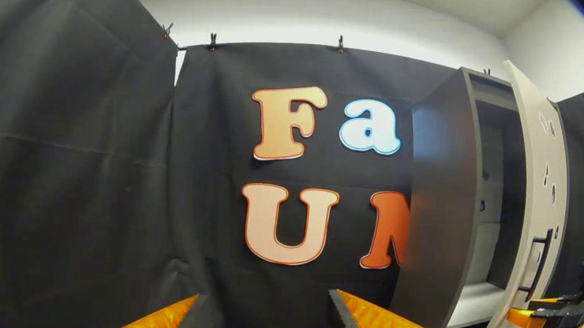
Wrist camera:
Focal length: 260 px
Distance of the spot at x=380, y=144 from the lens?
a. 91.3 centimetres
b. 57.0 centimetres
a
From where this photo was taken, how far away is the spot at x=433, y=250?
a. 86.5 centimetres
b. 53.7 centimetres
b
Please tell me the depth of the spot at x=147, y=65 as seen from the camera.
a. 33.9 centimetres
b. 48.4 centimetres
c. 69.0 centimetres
c
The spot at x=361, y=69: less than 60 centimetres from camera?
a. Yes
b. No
b
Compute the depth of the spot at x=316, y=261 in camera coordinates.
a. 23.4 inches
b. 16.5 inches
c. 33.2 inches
c
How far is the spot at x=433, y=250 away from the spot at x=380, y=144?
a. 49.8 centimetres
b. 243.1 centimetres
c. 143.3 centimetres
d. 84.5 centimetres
a
